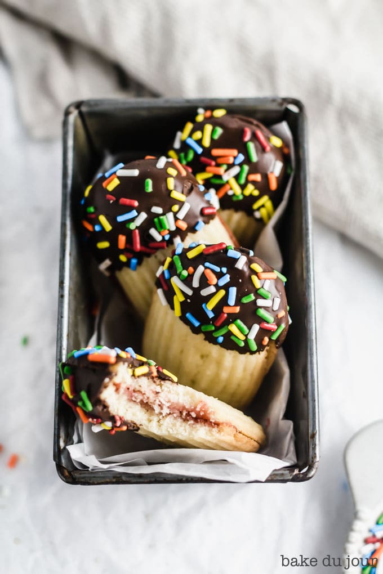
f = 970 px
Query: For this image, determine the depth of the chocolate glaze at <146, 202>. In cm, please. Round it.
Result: about 32 cm
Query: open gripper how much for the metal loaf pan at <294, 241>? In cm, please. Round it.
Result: about 9 cm
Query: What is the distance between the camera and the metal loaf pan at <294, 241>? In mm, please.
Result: about 334 mm
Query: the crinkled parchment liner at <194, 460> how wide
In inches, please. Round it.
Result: about 3 in
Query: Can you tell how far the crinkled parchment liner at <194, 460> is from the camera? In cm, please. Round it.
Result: about 31 cm
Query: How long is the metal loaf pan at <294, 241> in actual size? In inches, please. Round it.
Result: about 5 in
